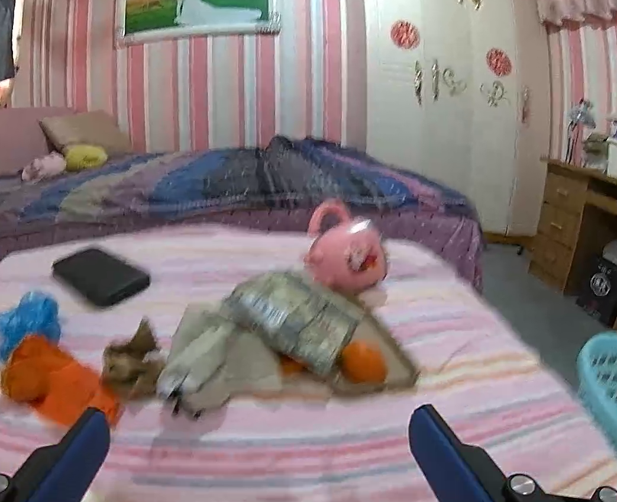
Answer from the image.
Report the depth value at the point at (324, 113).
111.2 inches

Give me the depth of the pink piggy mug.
15.4 inches

